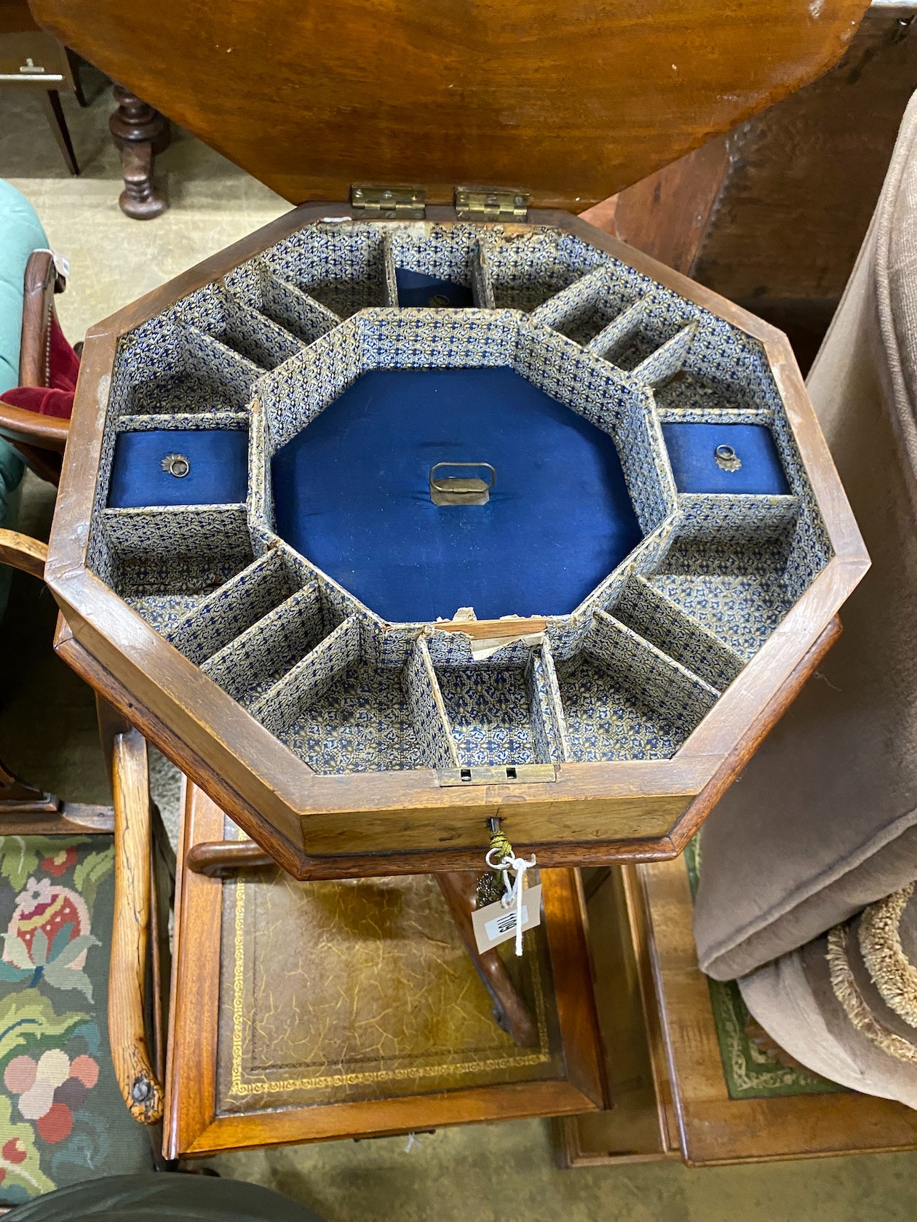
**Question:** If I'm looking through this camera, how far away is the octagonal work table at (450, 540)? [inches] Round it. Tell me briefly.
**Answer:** The camera is 28 in from the octagonal work table at (450, 540).

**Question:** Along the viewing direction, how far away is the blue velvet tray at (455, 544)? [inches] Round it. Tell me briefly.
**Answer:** The blue velvet tray at (455, 544) sits about 28 in away.

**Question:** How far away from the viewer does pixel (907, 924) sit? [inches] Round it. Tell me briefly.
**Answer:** I'd say 28 in.

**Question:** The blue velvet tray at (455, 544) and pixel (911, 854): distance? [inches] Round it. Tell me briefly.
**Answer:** Somewhere around 12 in.

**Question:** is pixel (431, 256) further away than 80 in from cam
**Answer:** No.

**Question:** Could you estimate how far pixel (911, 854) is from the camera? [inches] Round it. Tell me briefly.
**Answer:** Looks like 25 in.

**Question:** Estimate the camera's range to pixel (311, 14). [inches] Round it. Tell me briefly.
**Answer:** 25 in, roughly.

